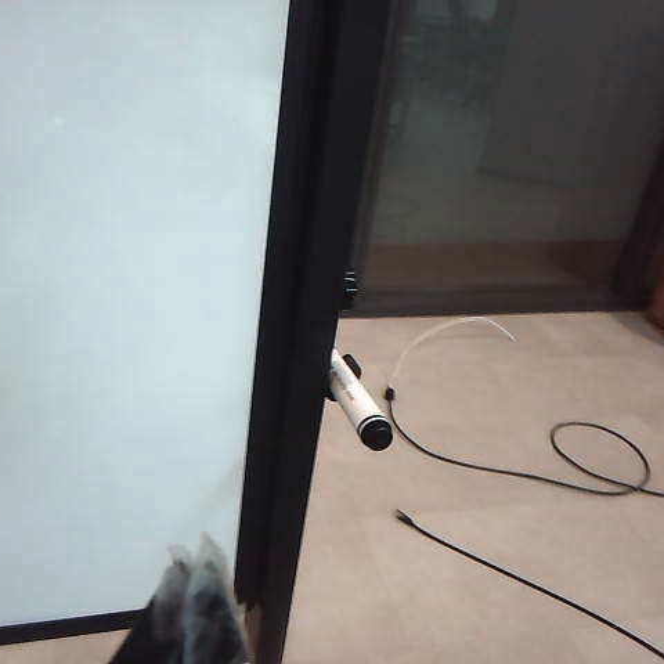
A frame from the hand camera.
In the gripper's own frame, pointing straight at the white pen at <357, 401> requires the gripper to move down.
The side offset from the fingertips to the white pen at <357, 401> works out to 2.2 in right.
